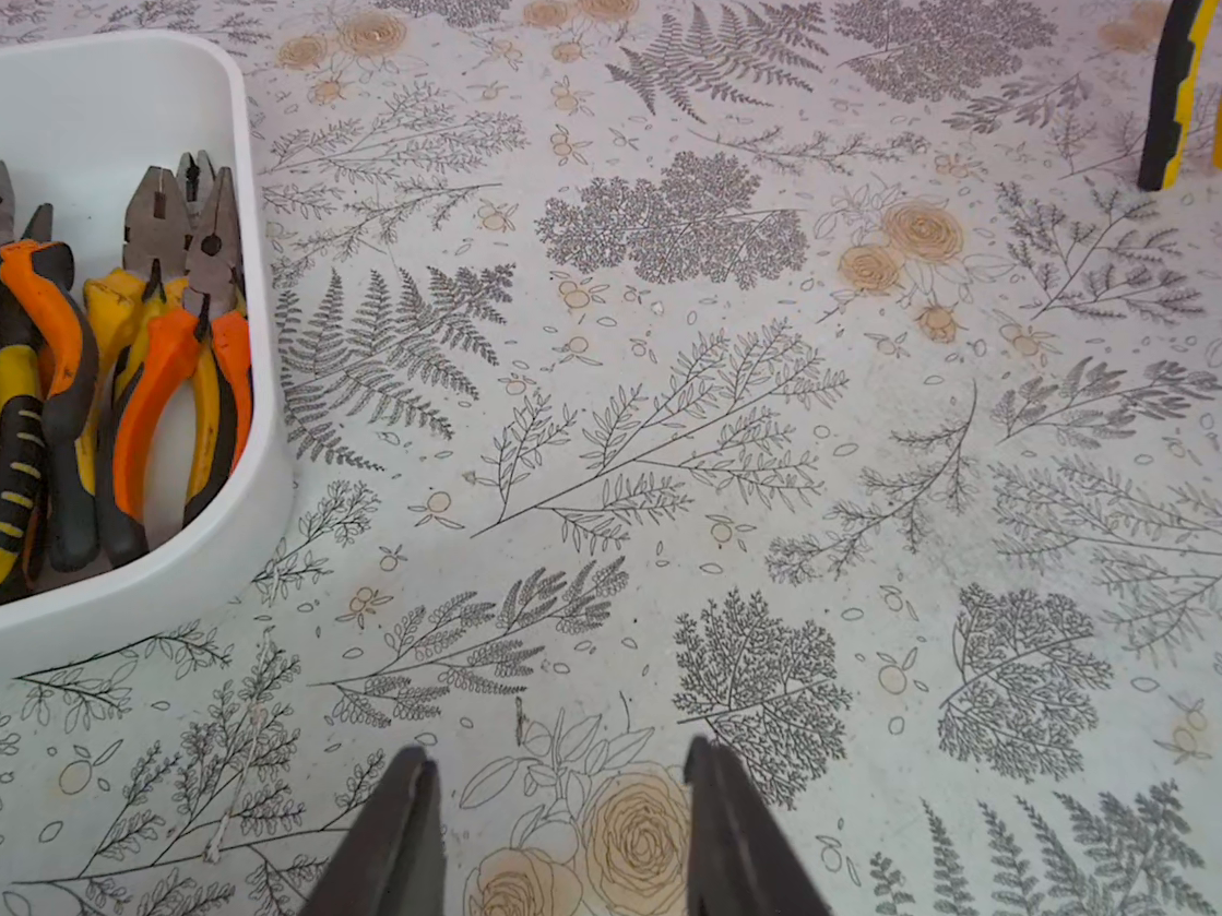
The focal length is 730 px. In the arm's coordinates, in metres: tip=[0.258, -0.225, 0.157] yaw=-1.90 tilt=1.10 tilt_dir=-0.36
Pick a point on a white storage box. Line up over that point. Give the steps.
White storage box: pixel (90, 109)
Where the gripper would land: (564, 856)
Gap right in the picture ≈ -0.219 m
Gap up in the picture ≈ 0.267 m
Picture right, in the arm's axes = (cos(yaw), sin(yaw)) = (cos(-1.90), sin(-1.90)) = (-0.323, -0.946)
Picture up, in the arm's axes = (-sin(yaw), cos(yaw)) = (0.946, -0.323)
Move = gap right · picture right + gap up · picture up = -0.219 · (-0.323, -0.946) + 0.267 · (0.946, -0.323) = (0.323, 0.121) m
Target = tip + move = (0.258, -0.225) + (0.323, 0.121) = (0.581, -0.104) m
Distance to move = √(0.323² + 0.121²) = 0.345 m
Already lined up (within 0.02 m)? 0.345 ≥ 0.02, so no
